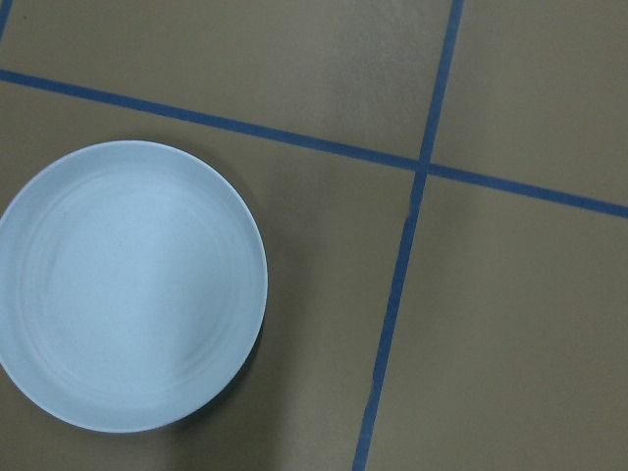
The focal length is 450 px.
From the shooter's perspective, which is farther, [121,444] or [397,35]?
[397,35]

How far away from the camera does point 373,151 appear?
1.305 feet

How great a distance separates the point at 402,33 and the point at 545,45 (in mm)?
128

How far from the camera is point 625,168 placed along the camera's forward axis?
394mm

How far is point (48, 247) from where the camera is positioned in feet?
1.247

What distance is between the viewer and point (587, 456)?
0.371m

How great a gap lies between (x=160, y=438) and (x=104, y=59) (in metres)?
0.335

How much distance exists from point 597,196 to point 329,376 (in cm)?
27.8

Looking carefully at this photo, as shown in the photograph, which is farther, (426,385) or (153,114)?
(153,114)

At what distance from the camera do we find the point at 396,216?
1.286ft

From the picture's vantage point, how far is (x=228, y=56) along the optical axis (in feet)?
1.336

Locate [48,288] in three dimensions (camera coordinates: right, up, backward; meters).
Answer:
(-0.223, -0.046, -0.379)

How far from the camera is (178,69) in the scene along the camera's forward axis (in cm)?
40.7

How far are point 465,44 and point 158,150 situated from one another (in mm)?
286

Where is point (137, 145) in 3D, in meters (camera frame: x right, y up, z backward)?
(-0.146, 0.073, -0.375)

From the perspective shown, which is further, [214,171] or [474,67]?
[474,67]

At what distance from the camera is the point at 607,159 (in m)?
0.395

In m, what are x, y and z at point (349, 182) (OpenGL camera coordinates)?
(0.031, 0.045, -0.395)

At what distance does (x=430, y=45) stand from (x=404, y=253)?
0.620 feet

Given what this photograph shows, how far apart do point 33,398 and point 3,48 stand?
1.020ft

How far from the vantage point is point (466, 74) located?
40.4 cm
